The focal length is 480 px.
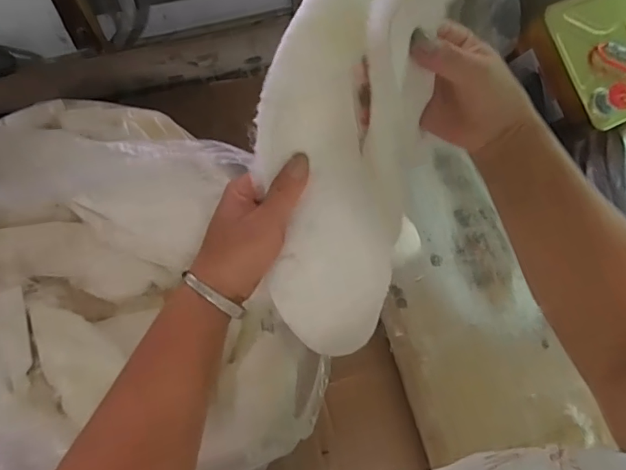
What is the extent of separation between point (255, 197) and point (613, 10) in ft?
2.643

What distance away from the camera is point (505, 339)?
0.661 meters

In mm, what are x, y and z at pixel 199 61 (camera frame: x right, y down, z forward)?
(-187, -286, 769)

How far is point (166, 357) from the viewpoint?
337 mm

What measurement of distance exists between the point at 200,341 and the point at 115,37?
0.617 m

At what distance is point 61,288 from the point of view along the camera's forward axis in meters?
0.543

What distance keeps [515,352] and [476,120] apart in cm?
42.5

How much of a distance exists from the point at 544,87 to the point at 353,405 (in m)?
0.643

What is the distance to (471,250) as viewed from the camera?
0.703 m

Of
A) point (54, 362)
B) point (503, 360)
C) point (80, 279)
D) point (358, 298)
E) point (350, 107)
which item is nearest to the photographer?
point (350, 107)

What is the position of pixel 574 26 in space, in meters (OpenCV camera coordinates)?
(0.450, -0.359, 0.780)

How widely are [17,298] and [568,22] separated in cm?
89.7

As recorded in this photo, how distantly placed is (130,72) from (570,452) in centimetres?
77.6

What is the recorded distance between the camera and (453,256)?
2.291 feet

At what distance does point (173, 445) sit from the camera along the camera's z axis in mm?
330

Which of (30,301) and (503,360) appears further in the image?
(503,360)

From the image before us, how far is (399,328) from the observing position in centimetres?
65.6

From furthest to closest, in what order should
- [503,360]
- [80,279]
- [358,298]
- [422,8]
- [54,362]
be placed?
[503,360], [80,279], [54,362], [358,298], [422,8]

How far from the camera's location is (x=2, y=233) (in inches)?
22.07

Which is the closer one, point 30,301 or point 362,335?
point 362,335

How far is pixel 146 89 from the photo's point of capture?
2.665 feet

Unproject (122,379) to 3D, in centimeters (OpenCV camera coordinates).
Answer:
(-12.9, 9.6, 34.0)

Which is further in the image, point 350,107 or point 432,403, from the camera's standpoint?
point 432,403
